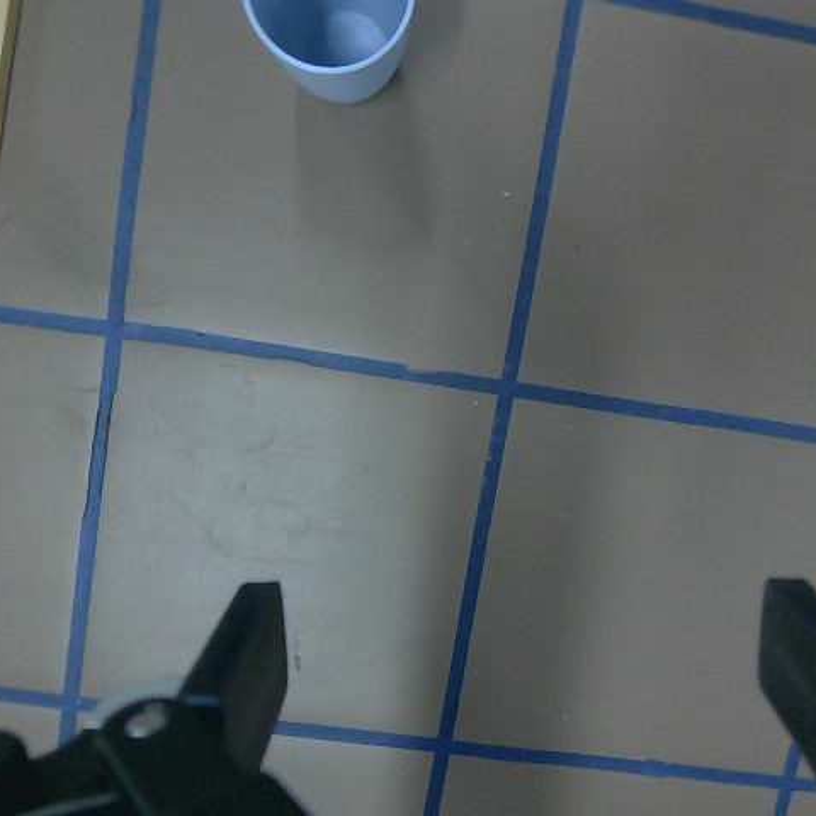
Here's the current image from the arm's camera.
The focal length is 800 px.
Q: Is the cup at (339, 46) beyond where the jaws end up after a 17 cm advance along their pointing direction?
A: yes
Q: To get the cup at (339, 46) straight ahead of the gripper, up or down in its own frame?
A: up
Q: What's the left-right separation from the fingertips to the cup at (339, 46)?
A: 3.6 in to the left
